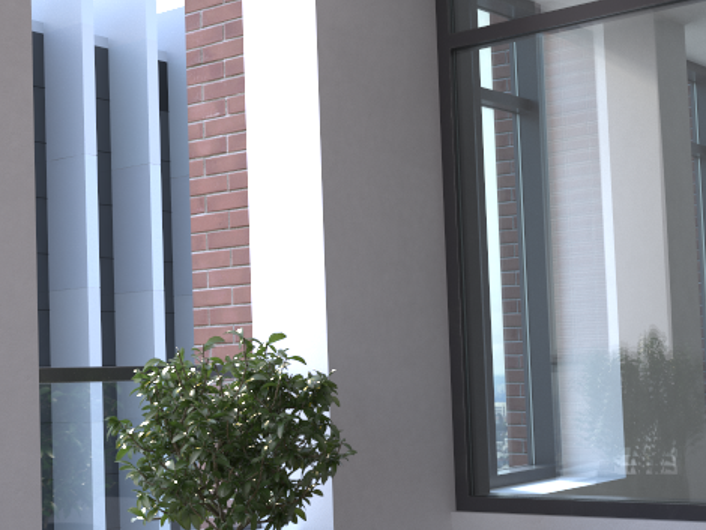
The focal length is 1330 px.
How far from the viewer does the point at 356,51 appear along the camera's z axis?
500 centimetres

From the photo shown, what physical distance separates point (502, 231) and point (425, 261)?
321mm

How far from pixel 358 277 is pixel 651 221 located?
1078 mm

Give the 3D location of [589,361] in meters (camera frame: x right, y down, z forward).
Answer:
(0.88, 0.36, 4.99)

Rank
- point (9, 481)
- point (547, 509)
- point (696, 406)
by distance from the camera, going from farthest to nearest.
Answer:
1. point (547, 509)
2. point (696, 406)
3. point (9, 481)

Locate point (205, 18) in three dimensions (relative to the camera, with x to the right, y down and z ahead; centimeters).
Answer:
(-57, -95, 515)

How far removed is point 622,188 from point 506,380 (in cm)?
87

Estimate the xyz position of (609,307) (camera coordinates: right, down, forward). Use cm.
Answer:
(94, 16, 496)

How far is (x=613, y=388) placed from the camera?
4.93 m

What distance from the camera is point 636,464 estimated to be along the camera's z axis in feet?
15.9

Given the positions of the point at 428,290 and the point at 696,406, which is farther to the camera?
the point at 428,290

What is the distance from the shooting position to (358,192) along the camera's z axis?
194 inches

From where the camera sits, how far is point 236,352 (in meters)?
4.97

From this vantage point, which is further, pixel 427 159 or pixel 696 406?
pixel 427 159

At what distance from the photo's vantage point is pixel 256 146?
4.96 metres

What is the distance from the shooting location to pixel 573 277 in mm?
5050

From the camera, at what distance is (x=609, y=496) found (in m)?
4.91

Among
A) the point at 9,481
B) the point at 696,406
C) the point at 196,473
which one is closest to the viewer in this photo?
the point at 9,481

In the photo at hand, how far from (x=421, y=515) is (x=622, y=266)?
3.97 ft

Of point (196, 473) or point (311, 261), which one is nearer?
point (196, 473)

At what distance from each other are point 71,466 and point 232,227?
122cm

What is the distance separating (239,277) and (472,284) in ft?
3.15

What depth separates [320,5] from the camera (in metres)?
4.84
